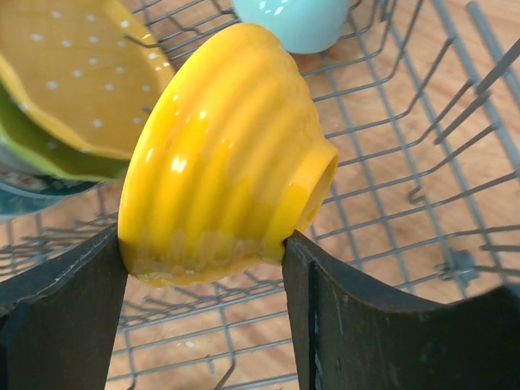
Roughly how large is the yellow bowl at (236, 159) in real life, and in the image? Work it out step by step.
True span ≈ 10.0 cm
Opposite edges: (173, 284), (288, 54)
Apparent span = sqrt((288 - 173)^2 + (284 - 54)^2) = 257 px
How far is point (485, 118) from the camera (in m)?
0.344
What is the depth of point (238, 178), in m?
0.118
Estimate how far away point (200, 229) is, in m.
0.119
